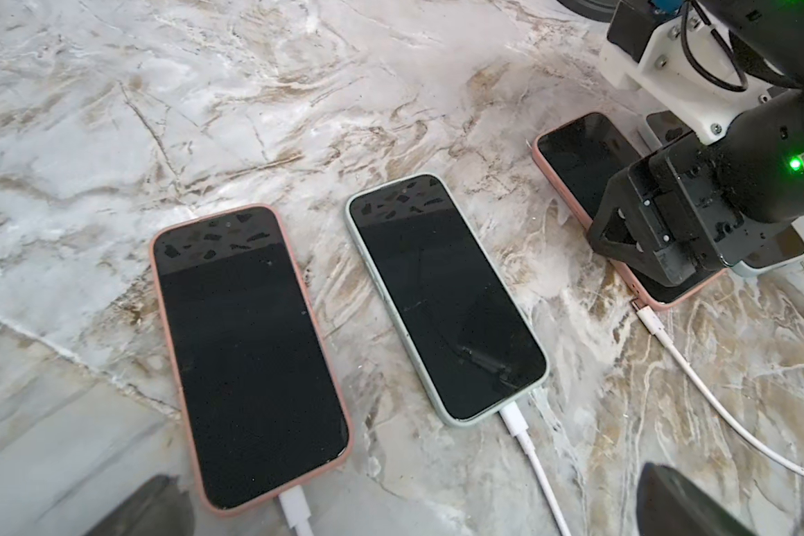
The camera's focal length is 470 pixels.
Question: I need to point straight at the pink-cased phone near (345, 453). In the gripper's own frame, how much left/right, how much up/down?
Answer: 3.3 centimetres to the left / 10.4 centimetres down

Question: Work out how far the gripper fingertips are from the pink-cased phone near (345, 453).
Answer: about 14.4 centimetres

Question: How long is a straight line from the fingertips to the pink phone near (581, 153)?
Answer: about 30.6 centimetres

